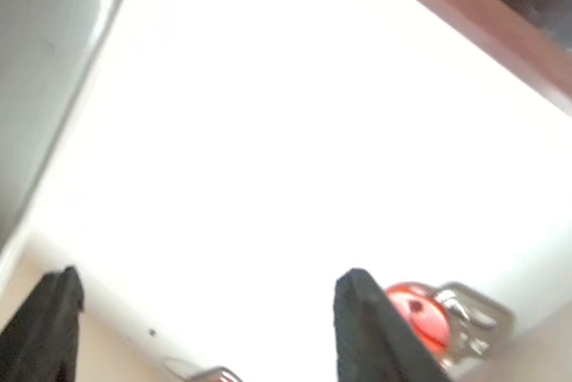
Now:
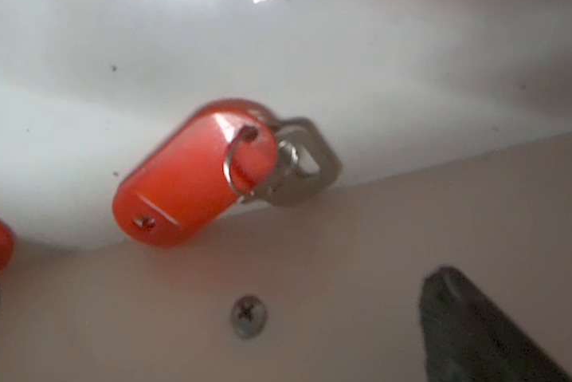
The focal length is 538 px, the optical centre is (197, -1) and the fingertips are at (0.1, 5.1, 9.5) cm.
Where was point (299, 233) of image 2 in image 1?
[500, 380]
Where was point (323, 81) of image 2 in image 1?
[452, 249]
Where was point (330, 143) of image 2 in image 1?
[488, 296]
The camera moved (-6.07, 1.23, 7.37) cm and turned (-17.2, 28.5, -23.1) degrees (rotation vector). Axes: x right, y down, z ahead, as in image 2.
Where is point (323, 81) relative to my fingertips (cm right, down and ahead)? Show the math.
Match in image 1: (452, 249)
Lens distortion: small
With the camera's turn undone = (452, 249) rotated by (17.2, -28.5, 23.1) degrees = (94, 81)
Disparity in x = 94 − 323 = -229 px
Pixels from centre = 94 − 197 = -103 px
Depth = (focal length × move right − pixels from centre × move ahead) / disparity = (538 × (-6.07) − (-103) × 7.37) / (-229) = (-3265.66 − (-759.11)) / (-229) = -2506.55 / (-229) = 10.9 cm
Right of the camera = (x − centre x) × depth / focal length = (323 − 197) × 10.9 / 538 = 2.6 cm
Down from the camera = (y − centre y) × depth / focal length = (81 − (-1)) × 10.9 / 538 = 1.7 cm
Offset = (right, down, depth) − fingertips = (2.6, 1.7, 10.9) − (0.1, 5.1, 9.5) = (2.5, -3.4, 1.4) cm
Is that point where the fingertips would close? no
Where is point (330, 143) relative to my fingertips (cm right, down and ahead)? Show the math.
Match in image 1: (488, 296)
Lens distortion: small
With the camera's turn undone = (488, 296) rotated by (17.2, -28.5, 23.1) degrees = (105, 121)
Disparity in x = 105 − 330 = -225 px
Pixels from centre = 105 − 197 = -92 px
Depth = (focal length × move right − pixels from centre × move ahead) / disparity = (538 × (-6.07) − (-92) × 7.37) / (-225) = (-3265.66 − (-678.04)) / (-225) = -2587.62 / (-225) = 11.5 cm
Right of the camera ≈ 2.8 cm
Down from the camera ≈ 2.9 cm
Offset = (right, down, depth) − fingertips = (2.8, 2.9, 11.5) − (0.1, 5.1, 9.5) = (2.7, -2.2, 2.0) cm
Is that point where the fingertips would close? no
